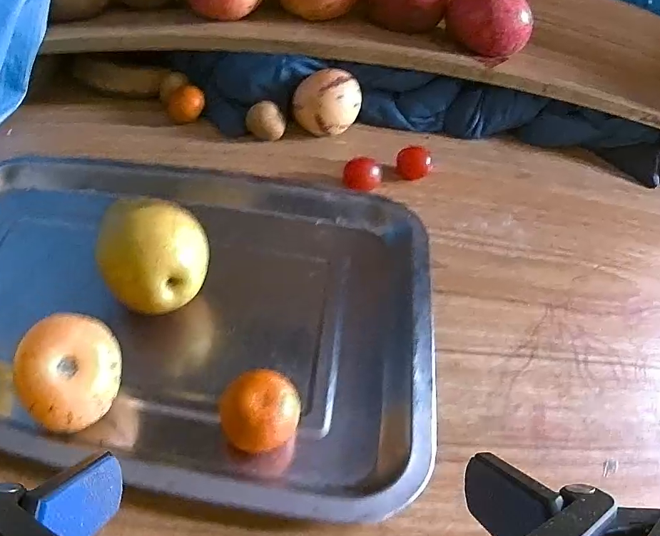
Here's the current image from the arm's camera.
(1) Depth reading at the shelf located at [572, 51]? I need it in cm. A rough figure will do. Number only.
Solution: 44
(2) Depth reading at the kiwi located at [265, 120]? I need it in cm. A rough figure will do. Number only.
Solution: 37
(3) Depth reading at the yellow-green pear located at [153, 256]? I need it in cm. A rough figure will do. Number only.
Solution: 23
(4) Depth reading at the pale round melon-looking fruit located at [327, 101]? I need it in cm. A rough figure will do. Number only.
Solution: 36
